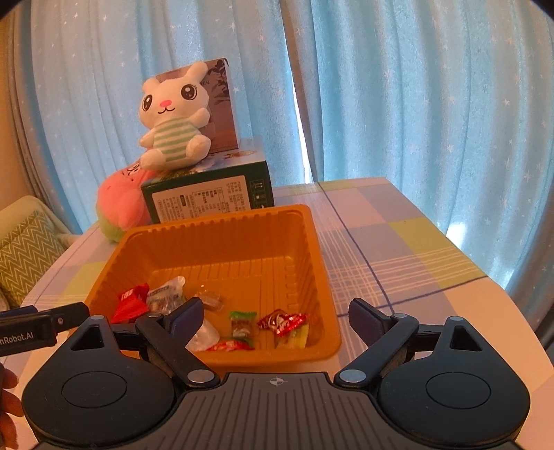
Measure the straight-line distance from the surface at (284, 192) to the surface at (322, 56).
~36.7 cm
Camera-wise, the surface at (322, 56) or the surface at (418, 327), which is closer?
the surface at (418, 327)
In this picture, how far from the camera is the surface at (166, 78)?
~37.5 cm
